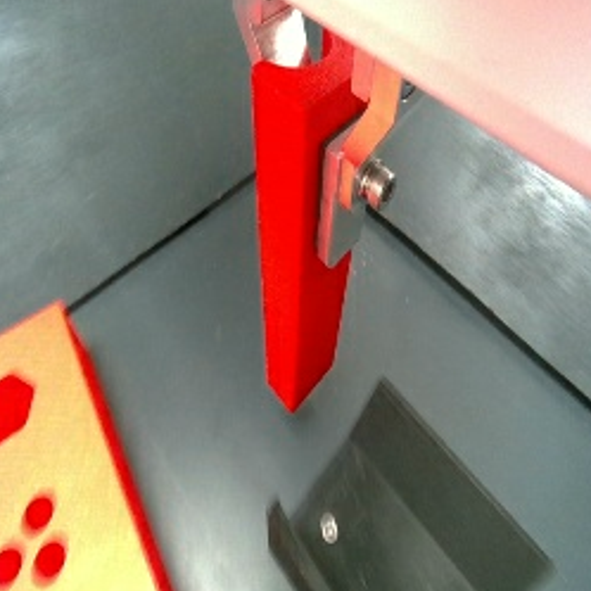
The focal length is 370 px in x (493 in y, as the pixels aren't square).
Question: Who is nearer to the camera, pixel (340, 274) or pixel (153, 376)? Answer in a sentence.
Answer: I'd say pixel (340, 274).

Question: Give the 3D distance separating pixel (478, 172) and pixel (340, 274). Answer in a sentence.
Answer: I'd say 0.207 m.

Question: In this picture, how far from the camera is pixel (281, 276)? Tell me briefly.
Answer: Maybe 0.161 m.

Question: Distance from camera to pixel (271, 426): does it exceed 0.34 m? Return a boolean.
Answer: False

Question: Estimate how far pixel (153, 376) lies from pixel (98, 143) in the physical scene. Answer in a sentence.
Answer: My estimate is 0.150 m.

Question: Work out how far pixel (281, 276) is from pixel (525, 319). Answer in a sentence.
Answer: I'd say 0.236 m.

